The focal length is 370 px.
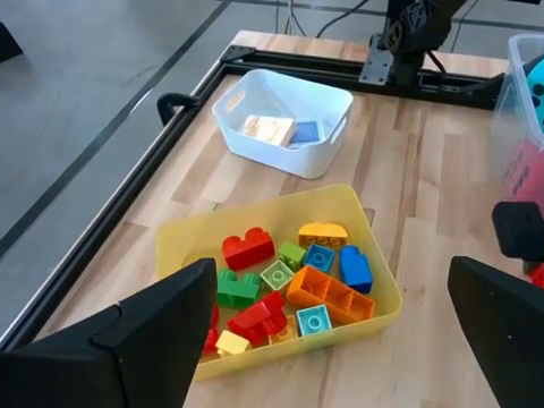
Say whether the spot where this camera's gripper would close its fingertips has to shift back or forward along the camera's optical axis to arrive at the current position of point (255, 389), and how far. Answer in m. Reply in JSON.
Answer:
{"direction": "forward", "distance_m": 0.290}

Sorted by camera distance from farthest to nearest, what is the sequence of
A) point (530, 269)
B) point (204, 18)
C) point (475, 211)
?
point (204, 18)
point (475, 211)
point (530, 269)

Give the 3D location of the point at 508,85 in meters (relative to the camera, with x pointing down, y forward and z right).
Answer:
(-0.181, 0.528, 0.360)

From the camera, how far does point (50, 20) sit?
315.4 cm

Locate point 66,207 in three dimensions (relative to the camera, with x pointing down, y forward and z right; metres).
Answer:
(0.019, 1.842, -0.985)

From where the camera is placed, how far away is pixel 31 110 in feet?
7.833

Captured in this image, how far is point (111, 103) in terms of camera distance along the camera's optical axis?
2.347 m

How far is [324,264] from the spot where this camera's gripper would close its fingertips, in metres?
0.359

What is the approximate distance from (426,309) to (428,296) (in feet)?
0.062

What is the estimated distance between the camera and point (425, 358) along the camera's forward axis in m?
0.394

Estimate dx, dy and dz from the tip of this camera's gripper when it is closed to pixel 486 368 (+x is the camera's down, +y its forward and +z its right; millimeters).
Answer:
(20, -23, 33)

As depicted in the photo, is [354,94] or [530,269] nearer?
[530,269]

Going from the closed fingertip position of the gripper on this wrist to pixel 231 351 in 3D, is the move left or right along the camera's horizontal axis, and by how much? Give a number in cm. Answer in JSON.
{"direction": "left", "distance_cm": 6.1}

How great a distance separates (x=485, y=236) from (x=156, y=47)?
9.137 ft

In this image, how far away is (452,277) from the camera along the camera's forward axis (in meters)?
0.102

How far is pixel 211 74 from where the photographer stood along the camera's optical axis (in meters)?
0.767

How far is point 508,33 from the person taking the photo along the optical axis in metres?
2.497

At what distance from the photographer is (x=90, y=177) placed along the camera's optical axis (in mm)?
1953

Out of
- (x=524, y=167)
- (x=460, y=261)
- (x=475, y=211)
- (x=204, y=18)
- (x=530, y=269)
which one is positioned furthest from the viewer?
(x=204, y=18)

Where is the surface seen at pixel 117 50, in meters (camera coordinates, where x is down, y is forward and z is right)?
(-1.118, 2.760, -1.118)

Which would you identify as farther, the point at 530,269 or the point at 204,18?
the point at 204,18

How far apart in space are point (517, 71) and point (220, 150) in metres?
0.461

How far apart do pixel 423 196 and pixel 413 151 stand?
0.099m

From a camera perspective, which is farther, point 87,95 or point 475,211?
point 87,95

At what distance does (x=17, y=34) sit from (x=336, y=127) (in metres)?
3.471

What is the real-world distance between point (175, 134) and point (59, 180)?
62.56 inches

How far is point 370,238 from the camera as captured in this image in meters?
0.428
